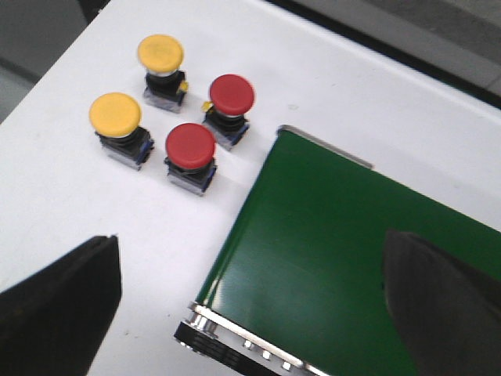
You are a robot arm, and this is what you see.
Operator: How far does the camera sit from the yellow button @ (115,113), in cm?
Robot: 29.6 centimeters.
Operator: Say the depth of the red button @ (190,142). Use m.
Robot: 0.295 meters.
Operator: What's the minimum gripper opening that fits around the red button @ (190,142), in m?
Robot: 0.037 meters.
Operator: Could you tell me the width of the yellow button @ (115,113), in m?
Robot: 0.037 meters.
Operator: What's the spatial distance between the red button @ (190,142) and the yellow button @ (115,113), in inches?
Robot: 2.4 inches.
